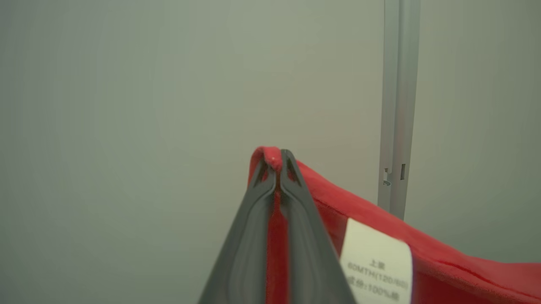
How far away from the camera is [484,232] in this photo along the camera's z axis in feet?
1.750

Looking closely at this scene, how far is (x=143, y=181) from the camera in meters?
0.359

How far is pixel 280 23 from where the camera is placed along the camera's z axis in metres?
0.347
